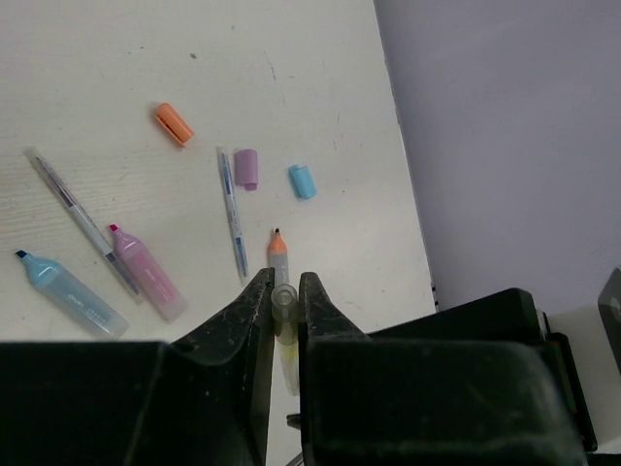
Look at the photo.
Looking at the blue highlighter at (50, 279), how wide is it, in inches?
Best guess: 1.0 in.

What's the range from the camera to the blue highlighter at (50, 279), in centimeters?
Roughly 29.3 cm from the viewpoint.

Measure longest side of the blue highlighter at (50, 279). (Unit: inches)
Around 4.1 in long.

